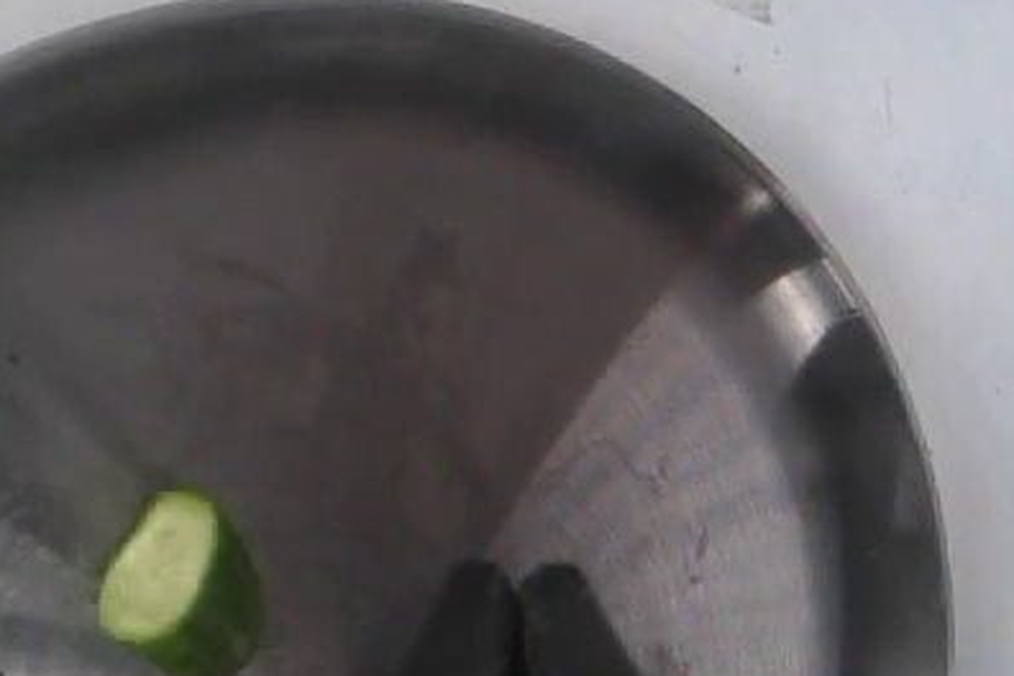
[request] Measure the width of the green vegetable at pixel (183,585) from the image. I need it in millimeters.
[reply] 27 millimeters
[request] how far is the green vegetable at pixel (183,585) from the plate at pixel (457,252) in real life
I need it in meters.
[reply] 0.075 meters
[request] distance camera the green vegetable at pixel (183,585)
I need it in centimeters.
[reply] 19.6 centimeters
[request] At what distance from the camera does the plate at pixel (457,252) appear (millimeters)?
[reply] 228 millimeters
